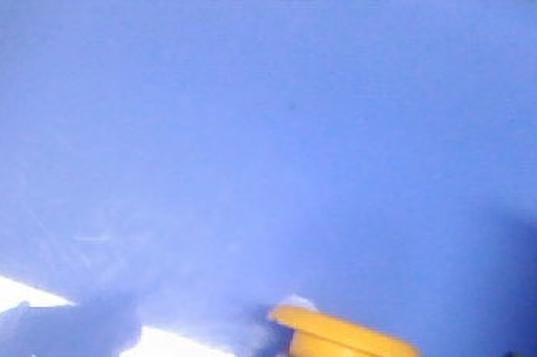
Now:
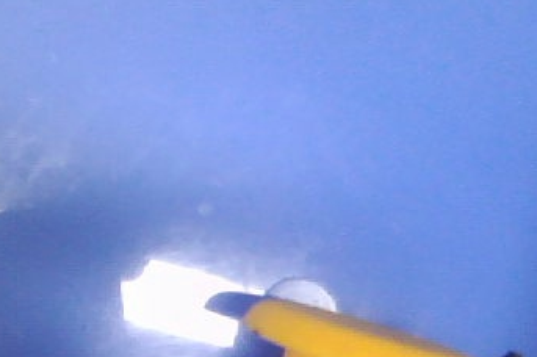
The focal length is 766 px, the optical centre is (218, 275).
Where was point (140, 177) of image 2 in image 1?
[203, 223]
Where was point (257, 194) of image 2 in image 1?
[280, 238]
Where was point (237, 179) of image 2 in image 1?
[267, 227]
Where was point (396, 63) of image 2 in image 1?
[376, 156]
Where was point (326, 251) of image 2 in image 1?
[325, 278]
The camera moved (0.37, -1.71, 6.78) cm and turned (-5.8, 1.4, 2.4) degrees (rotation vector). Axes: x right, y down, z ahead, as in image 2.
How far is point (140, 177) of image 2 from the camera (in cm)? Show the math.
In image 1: (203, 223)
Lens distortion: small
Without the rotation = (203, 223) rotated by (5.8, -1.4, -2.4) degrees = (180, 145)
Parallax in x = 180 - 140 = 40 px
Pixels from centre = 180 - 218 = -38 px
Depth = (focal length * move right - pixels from centre * move ahead) / parallax = (766 * 0.37 - (-38) * 6.78) / 40 = (283.42 - (-257.64)) / 40 = 541.06 / 40 = 13.5 cm
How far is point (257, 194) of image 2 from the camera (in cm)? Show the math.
In image 1: (280, 238)
Lens distortion: small
Without the rotation = (280, 238) rotated by (5.8, -1.4, -2.4) degrees = (258, 158)
Parallax in y = 158 - 194 = -36 px
Pixels from centre = 158 - 275 = -117 px
Depth = (focal length * move down - pixels from centre * move ahead) / parallax = (766 * (-1.71) - (-117) * 6.78) / (-36) = (-1309.86 - (-793.26)) / (-36) = -516.6 / (-36) = 14.4 cm
